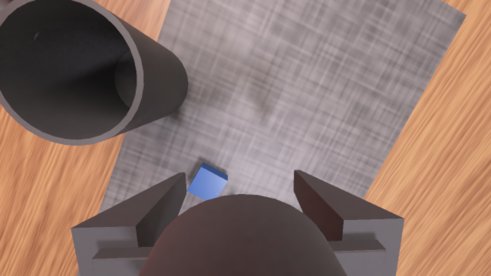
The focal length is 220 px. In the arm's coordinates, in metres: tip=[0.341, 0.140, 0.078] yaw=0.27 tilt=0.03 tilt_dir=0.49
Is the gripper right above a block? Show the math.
Block: at (208, 182)
Going straight down, the gripper lands at: (237, 151)
Gap right in the picture ≈ -0.028 m
Gap up in the picture ≈ -0.026 m
Picture right, in the arm's axes = (cos(yaw), sin(yaw)) = (cos(0.27), sin(0.27)) = (0.964, 0.267)
Picture up, in the arm's axes = (-sin(yaw), cos(yaw)) = (-0.267, 0.964)
Move = gap right * picture right + gap up * picture up = -0.028 * (0.964, 0.267) + (-0.026) * (-0.267, 0.964) = (-0.020, -0.033) m
New position = tip + move = (0.341, 0.140) + (-0.020, -0.033) = (0.321, 0.107) m
Distance to move = sqrt((-0.020)^2 + (-0.033)^2) = 0.039 m
Lined up (within 0.02 m)? 0.039 >= 0.02, so no
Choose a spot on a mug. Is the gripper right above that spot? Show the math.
Mug: at (83, 71)
Going straight down, the gripper lands at: (237, 151)
Gap right in the picture ≈ -0.108 m
Gap up in the picture ≈ 0.074 m
Picture right, in the arm's axes = (cos(yaw), sin(yaw)) = (cos(0.27), sin(0.27)) = (0.964, 0.267)
Picture up, in the arm's axes = (-sin(yaw), cos(yaw)) = (-0.267, 0.964)
Move = gap right * picture right + gap up * picture up = -0.108 * (0.964, 0.267) + 0.074 * (-0.267, 0.964) = (-0.124, 0.042) m
New position = tip + move = (0.341, 0.140) + (-0.124, 0.042) = (0.217, 0.182) m
Distance to move = sqrt((-0.124)^2 + 0.042^2) = 0.131 m
Lined up (within 0.02 m)? 0.131 >= 0.02, so no
